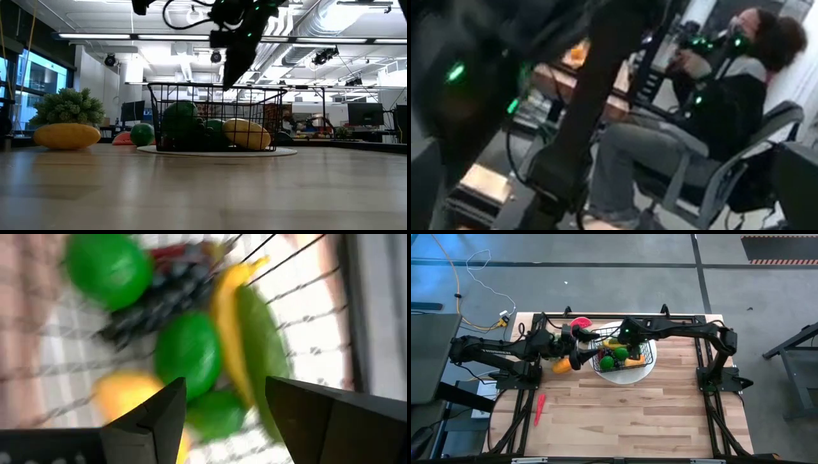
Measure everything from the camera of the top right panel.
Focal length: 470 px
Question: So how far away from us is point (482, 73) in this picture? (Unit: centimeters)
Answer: roughly 23.4 cm

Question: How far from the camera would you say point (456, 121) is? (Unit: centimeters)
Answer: roughly 22.8 cm

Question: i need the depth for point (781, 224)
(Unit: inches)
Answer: roughly 26.1 in

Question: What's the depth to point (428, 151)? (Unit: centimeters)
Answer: roughly 9.6 cm

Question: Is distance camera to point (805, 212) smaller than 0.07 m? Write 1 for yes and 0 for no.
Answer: 0

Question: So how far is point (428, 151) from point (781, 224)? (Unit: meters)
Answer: roughly 0.640 m

